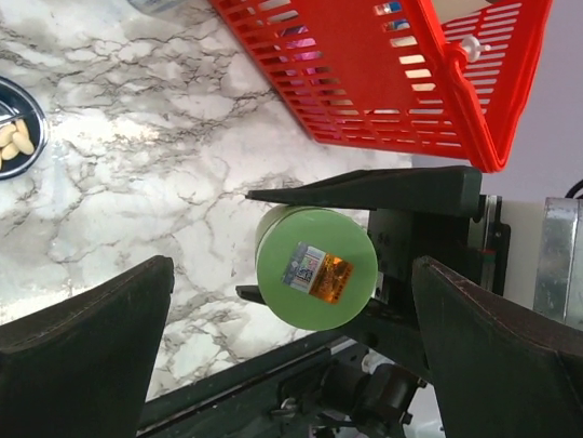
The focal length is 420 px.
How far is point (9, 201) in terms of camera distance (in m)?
0.323

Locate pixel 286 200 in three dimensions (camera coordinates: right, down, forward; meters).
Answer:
(-0.002, -0.010, 0.225)

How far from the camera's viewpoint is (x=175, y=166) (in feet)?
1.384

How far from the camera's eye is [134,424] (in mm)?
121

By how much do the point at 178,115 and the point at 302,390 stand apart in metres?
0.387

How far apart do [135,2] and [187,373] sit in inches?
14.17

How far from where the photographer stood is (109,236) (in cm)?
38.0

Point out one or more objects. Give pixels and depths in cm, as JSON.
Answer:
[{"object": "blue dish", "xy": [29, 97], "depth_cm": 31.3}]

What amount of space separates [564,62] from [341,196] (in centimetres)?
60.3

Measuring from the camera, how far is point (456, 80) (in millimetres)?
324

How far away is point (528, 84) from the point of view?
0.452 meters

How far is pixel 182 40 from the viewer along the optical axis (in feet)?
1.368

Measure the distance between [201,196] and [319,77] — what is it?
0.174 metres

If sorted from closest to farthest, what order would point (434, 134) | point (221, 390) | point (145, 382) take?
point (145, 382) < point (434, 134) < point (221, 390)

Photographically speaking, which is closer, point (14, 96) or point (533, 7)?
point (14, 96)

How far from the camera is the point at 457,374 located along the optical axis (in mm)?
105

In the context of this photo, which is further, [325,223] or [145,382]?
[325,223]

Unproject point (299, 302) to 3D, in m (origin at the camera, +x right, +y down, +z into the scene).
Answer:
(0.003, 0.033, 0.170)
